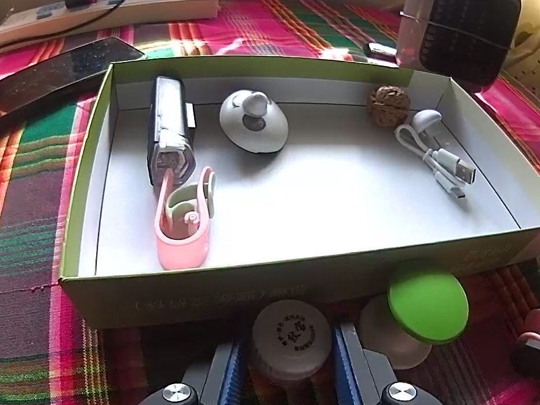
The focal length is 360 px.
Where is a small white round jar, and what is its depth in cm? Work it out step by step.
Location: (291, 332)
Opposite edges: (291, 299), (291, 384)
Size in the image = 384 - 299 = 85 px
Actual size: about 2.8 cm
Depth = focal length * actual size / size in the image = 360 * 2.8 / 85 = 11.9 cm
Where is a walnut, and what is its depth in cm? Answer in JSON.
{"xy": [389, 104], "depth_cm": 20.8}
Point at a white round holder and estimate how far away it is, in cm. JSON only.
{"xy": [254, 121], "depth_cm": 17.7}
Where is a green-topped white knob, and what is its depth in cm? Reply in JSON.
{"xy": [427, 300], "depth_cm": 11.4}
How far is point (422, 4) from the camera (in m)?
0.25
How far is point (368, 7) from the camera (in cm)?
48.3
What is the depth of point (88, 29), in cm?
28.3
